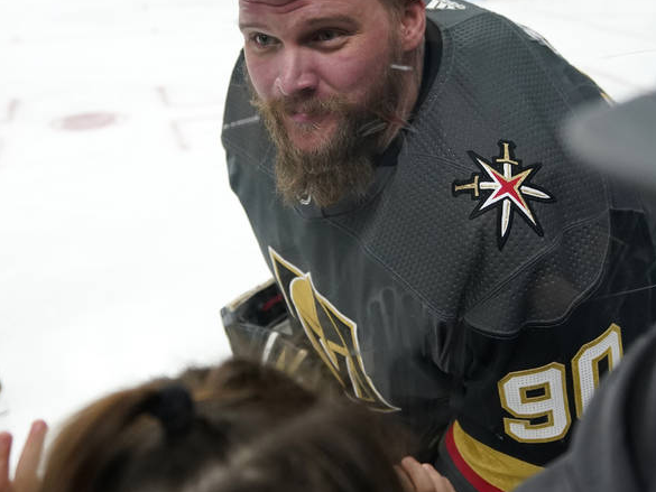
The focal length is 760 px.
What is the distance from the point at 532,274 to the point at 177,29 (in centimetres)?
598

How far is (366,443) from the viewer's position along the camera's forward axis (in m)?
0.63

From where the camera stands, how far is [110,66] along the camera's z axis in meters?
5.61

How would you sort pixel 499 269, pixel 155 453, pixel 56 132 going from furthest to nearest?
1. pixel 56 132
2. pixel 499 269
3. pixel 155 453

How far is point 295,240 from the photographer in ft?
4.10

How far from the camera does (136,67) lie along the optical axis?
18.0ft

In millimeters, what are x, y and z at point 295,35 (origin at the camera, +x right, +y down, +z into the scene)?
(-43, -285, 1014)

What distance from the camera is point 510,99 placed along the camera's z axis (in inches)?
40.3

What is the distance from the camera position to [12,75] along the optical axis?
18.3ft

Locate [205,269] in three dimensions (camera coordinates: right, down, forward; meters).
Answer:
(-0.45, 0.08, 2.85)

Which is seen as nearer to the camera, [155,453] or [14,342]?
[155,453]

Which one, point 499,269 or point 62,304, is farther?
point 62,304

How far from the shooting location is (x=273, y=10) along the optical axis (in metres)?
1.01

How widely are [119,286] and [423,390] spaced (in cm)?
189

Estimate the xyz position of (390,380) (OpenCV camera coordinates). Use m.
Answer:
(0.09, 0.20, 1.14)

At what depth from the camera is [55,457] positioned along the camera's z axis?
0.62m

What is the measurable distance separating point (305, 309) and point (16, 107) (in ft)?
13.6

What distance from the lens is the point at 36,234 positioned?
3.21 metres

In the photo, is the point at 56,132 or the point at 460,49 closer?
the point at 460,49

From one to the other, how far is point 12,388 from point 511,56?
186cm

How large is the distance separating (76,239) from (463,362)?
243 centimetres

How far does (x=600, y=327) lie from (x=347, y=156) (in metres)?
0.41

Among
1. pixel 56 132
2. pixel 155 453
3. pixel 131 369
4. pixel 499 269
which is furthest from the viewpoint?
pixel 56 132
